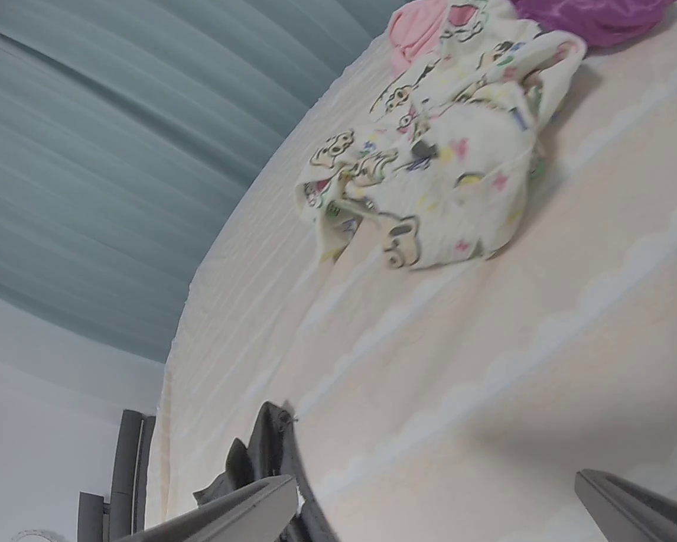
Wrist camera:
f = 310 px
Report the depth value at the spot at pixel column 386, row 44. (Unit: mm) 764 millimetres.
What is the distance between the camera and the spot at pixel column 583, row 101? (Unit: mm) 158 millimetres.
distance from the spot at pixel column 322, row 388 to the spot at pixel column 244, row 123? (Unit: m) 1.481 metres.
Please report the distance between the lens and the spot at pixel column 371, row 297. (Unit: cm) 24.0 centimetres.
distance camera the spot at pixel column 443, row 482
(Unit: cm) 12.3 centimetres.
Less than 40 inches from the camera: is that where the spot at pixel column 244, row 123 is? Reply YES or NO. NO.
